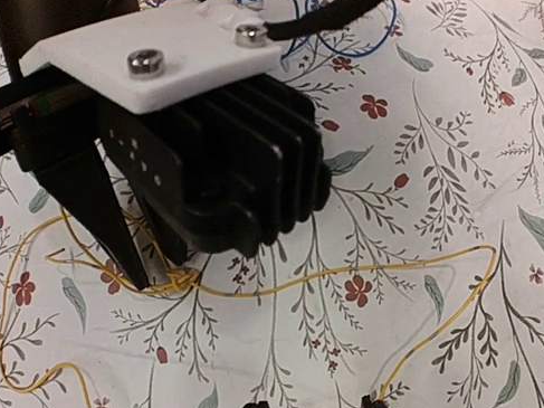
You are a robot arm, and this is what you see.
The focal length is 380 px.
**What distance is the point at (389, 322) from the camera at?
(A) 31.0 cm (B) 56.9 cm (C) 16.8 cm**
(C) 16.8 cm

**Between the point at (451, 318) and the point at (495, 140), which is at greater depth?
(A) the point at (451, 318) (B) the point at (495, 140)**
(B) the point at (495, 140)

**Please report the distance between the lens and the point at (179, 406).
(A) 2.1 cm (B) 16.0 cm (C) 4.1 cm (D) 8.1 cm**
(B) 16.0 cm

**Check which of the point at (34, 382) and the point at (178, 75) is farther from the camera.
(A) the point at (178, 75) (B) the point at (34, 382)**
(B) the point at (34, 382)

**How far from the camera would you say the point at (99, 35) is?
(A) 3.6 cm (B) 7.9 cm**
(B) 7.9 cm

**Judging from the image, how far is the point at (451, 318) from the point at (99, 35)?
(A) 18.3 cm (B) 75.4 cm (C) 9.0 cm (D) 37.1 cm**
(A) 18.3 cm

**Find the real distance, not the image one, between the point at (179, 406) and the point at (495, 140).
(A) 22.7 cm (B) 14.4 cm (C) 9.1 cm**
(A) 22.7 cm

